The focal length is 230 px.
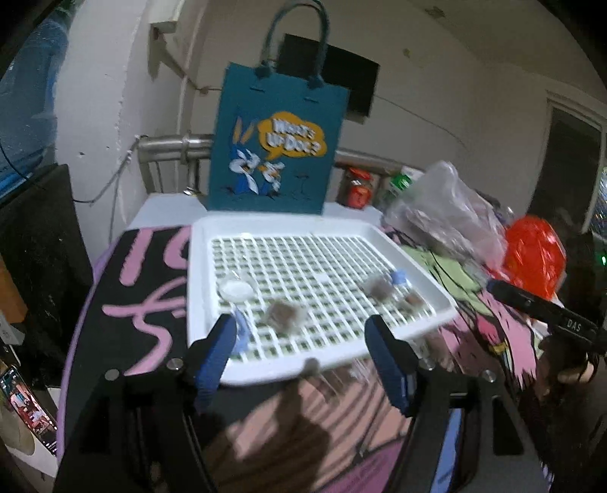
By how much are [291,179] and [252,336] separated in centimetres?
36.3

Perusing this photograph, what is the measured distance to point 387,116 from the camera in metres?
1.60

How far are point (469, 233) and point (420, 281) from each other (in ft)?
0.87

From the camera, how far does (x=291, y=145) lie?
1.444 ft

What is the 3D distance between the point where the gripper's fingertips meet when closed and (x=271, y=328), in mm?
96

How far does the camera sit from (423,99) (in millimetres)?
1562

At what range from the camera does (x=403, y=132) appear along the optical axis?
1731 millimetres

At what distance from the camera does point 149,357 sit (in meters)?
0.16

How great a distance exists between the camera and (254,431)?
138 mm

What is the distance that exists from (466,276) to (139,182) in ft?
2.51

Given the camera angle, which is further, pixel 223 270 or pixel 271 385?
pixel 223 270

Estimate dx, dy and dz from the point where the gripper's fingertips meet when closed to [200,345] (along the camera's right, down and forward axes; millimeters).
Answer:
(-42, 3, -45)

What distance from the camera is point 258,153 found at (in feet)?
1.40

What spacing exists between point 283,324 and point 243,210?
323mm

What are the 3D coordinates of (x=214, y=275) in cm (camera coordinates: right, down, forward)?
(-10.2, 2.3, 26.1)

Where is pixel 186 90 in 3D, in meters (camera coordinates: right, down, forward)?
(-0.515, -0.743, 0.753)

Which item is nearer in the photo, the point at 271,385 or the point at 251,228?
the point at 271,385

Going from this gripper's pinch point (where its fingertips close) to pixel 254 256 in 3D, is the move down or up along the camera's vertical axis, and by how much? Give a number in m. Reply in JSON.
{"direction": "up", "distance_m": 0.034}

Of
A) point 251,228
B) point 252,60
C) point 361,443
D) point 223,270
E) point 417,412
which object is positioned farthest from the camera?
point 252,60

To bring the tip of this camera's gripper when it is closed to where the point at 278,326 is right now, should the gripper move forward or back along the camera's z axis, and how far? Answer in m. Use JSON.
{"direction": "forward", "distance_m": 0.074}

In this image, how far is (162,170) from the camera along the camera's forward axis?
618 millimetres

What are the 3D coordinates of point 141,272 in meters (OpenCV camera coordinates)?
(-0.204, 0.021, 0.247)

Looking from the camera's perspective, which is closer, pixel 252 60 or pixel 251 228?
pixel 251 228

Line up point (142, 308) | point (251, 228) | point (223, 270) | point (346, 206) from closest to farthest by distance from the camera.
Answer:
point (142, 308), point (223, 270), point (251, 228), point (346, 206)

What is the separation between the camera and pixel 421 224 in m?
0.48

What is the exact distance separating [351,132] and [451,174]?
145.4 centimetres

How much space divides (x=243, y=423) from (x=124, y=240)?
1.041 feet
